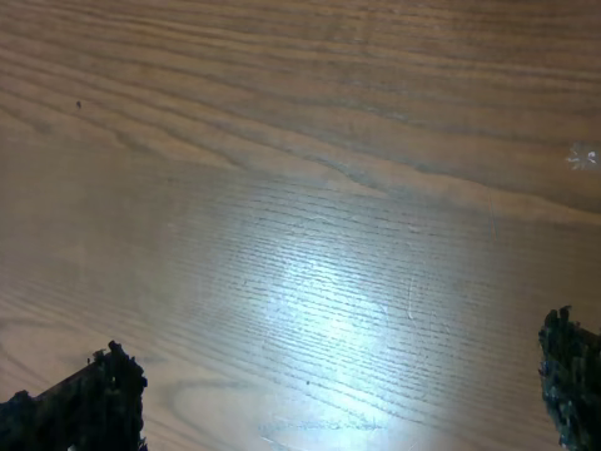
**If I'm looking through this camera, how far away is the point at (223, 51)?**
Roughly 0.271m from the viewpoint.

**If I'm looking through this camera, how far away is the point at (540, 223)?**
Roughly 0.237m from the viewpoint.

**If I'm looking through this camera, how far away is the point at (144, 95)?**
Roughly 0.298m from the viewpoint.

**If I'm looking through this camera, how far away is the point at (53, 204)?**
Roughly 0.356m from the viewpoint.

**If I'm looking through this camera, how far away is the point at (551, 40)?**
Roughly 0.210m from the viewpoint.

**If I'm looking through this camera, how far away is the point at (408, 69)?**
Roughly 0.237m from the viewpoint.

